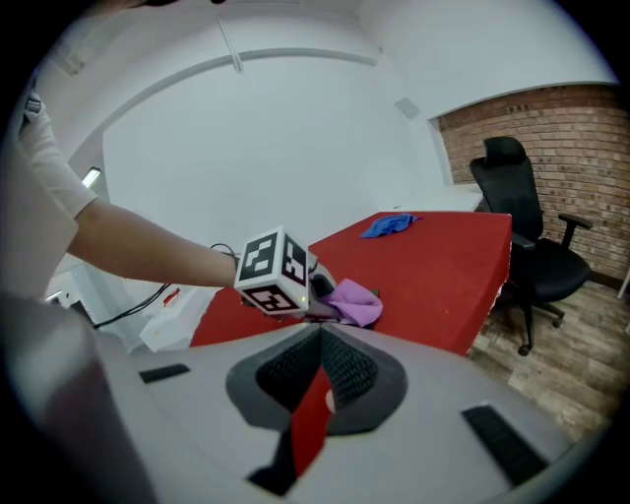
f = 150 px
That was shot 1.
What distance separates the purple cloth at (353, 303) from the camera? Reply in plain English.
The z-distance from the camera to the purple cloth at (353, 303) is 25.8 cm.

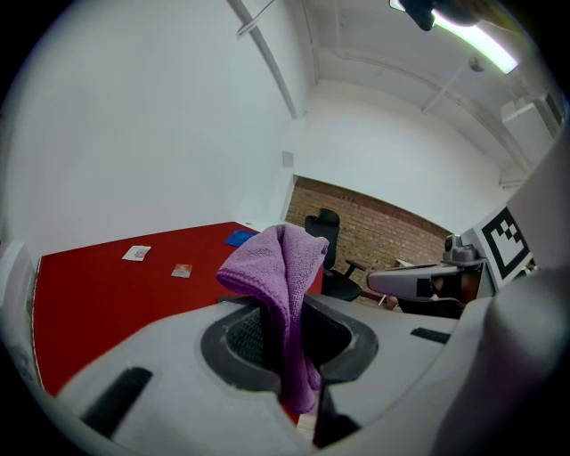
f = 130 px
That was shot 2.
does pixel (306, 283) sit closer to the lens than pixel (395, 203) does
Yes

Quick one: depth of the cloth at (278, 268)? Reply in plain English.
The camera's distance to the cloth at (278, 268) comes out to 10.0 cm.

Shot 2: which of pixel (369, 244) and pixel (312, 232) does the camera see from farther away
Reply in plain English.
Between pixel (312, 232) and pixel (369, 244), the one that lies farther from the camera is pixel (369, 244).

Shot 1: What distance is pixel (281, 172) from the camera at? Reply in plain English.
The camera's distance to pixel (281, 172) comes out to 76.9 cm.

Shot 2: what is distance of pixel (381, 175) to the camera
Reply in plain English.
Along the camera's viewing axis, pixel (381, 175) is 150.6 cm out.

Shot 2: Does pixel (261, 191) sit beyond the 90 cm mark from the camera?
Yes

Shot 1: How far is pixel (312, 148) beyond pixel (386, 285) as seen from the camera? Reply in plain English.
The range offset of pixel (312, 148) beyond pixel (386, 285) is 46.1 cm.

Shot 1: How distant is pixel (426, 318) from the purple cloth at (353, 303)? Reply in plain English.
Pixel (426, 318) lies at a distance from the purple cloth at (353, 303) of about 13.7 cm.

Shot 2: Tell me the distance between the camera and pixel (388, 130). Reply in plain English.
Looking through the camera, pixel (388, 130) is about 136.2 cm away.

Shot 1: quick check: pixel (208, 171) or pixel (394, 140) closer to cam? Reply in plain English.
The nearer to the camera, of pixel (208, 171) and pixel (394, 140), is pixel (208, 171).

